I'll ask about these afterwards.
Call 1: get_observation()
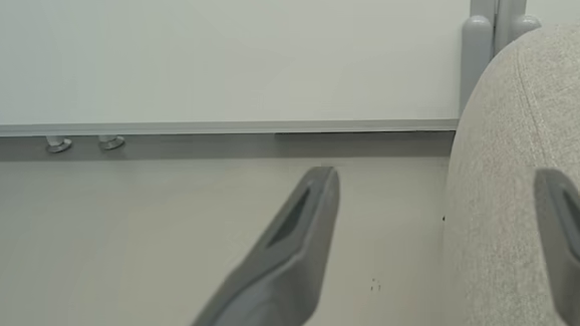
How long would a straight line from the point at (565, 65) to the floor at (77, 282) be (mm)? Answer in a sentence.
The distance is about 602 mm.
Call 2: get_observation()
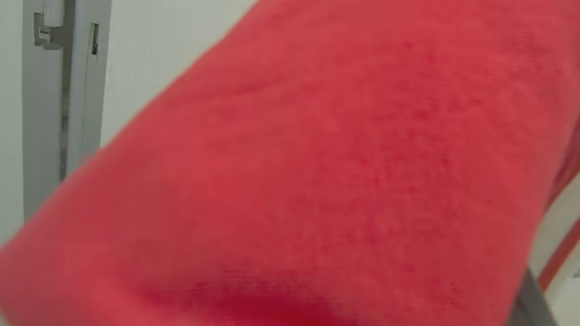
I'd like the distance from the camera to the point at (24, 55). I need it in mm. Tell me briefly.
Around 600 mm.
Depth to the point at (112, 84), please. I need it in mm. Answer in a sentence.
Its depth is about 632 mm.
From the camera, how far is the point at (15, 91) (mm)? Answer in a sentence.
Its depth is about 615 mm.
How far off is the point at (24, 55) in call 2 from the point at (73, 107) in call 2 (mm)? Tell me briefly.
73 mm or so.
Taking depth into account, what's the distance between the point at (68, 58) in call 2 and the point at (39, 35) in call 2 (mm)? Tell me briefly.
Straight line: 35 mm.
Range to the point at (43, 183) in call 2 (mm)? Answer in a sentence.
It's 668 mm away.
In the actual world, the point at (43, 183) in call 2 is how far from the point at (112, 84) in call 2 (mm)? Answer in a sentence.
I get 147 mm.
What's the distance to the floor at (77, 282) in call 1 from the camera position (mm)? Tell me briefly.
Estimated at 657 mm.
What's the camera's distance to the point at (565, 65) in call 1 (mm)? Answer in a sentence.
It's about 246 mm away.
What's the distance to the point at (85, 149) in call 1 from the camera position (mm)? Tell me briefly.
About 900 mm from the camera.
